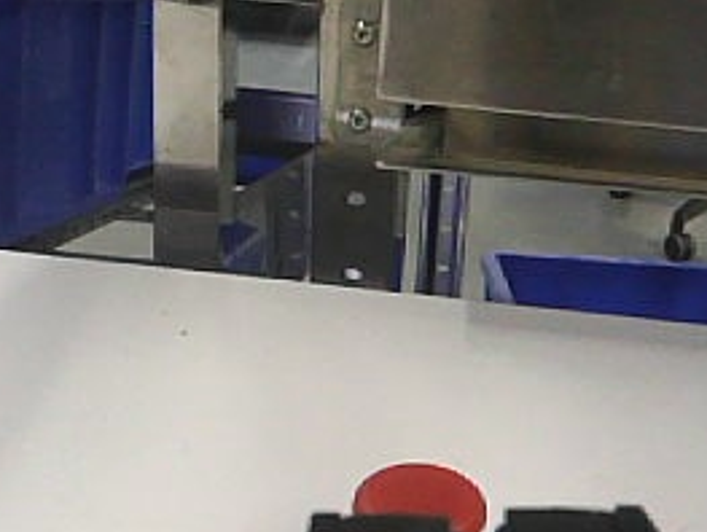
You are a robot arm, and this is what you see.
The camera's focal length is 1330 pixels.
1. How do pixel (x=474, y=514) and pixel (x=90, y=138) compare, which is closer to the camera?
The nearer one is pixel (x=474, y=514).
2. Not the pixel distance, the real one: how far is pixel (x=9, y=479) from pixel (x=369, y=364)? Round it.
roughly 6 in
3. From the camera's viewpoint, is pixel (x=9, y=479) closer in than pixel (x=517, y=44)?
yep
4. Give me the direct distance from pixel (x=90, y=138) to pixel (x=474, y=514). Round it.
The distance is about 26 in.
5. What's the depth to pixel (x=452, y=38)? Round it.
23 in, roughly.
